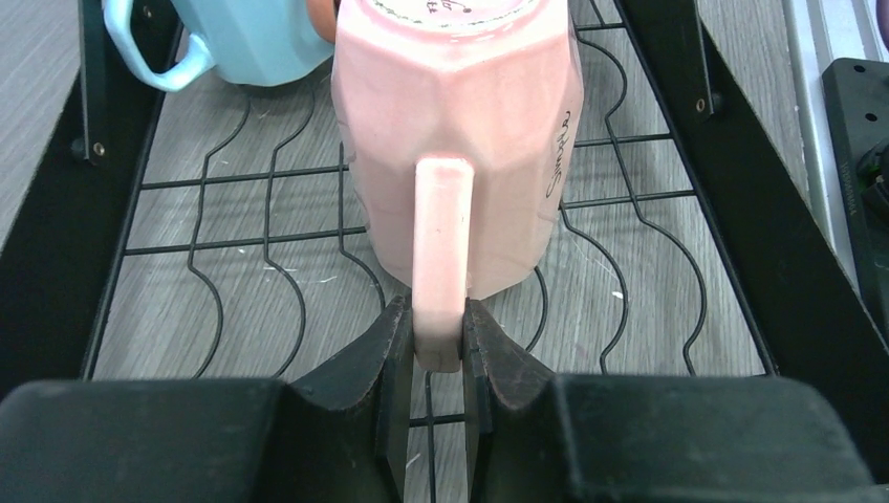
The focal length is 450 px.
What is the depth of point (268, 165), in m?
0.251
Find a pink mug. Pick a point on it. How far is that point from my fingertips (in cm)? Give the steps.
Where the fingertips would meet: at (436, 308), depth ≈ 14.9 cm
Pink mug: at (458, 86), depth ≈ 11.0 cm
Forward = object depth − fingertip depth = 11.0 − 14.9 = -3.9 cm
Right of the fingertips ≈ 0.6 cm
Down from the fingertips ≈ -5.9 cm
Total distance = √(forward² + right² + down²) = √((-3.9)² + 0.6² + (-5.9)²) = 7.1 cm
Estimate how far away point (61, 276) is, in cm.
17.6
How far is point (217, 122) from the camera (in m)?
0.274
